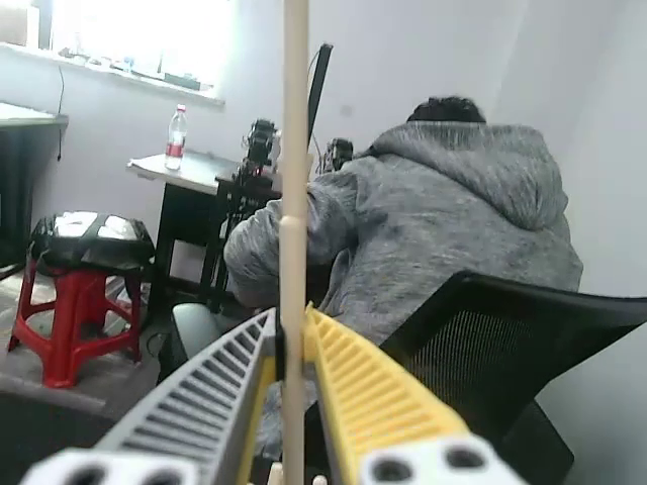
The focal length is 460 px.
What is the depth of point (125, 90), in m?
2.02
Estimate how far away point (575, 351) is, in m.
0.52
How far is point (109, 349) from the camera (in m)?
1.54
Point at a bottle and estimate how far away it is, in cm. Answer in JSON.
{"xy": [178, 130], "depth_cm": 170.0}
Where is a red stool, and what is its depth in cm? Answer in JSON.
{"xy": [77, 313], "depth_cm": 143.0}
